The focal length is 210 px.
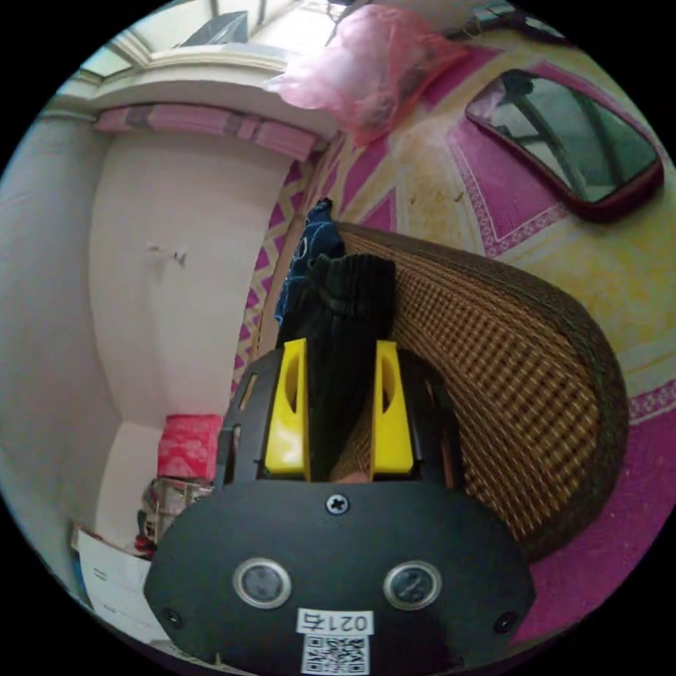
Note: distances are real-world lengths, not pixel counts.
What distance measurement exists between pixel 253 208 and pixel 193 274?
98.9 cm

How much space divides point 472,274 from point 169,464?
4.017 m

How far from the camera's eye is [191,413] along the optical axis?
299.1 centimetres

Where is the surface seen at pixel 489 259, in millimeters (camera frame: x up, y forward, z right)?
(67, 146, 129)

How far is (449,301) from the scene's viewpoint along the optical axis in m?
0.176

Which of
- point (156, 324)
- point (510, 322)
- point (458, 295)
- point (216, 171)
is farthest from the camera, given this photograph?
point (156, 324)

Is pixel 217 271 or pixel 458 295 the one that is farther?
pixel 217 271

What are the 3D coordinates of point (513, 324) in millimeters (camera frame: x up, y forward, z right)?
(10, 119, 124)

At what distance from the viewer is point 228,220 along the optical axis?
6.044 ft

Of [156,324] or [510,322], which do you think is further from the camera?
[156,324]

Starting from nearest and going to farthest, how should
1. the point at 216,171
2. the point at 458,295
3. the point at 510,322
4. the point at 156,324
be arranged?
the point at 510,322 → the point at 458,295 → the point at 216,171 → the point at 156,324

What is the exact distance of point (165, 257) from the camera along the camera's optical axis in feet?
5.821

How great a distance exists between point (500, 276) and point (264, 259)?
236.0 centimetres

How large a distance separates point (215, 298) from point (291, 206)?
1.339 metres

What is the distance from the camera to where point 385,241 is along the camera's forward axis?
0.297m

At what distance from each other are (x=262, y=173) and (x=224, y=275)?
117.4 cm

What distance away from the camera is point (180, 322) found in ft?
7.273

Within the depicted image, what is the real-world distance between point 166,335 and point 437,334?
309.7 centimetres

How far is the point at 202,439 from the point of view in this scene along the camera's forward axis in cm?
275.7

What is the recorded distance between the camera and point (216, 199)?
1689 millimetres

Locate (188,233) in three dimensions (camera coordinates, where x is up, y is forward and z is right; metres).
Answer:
(1.109, 1.761, -1.584)

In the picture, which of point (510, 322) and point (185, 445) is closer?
point (510, 322)

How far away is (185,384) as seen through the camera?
269.5 cm
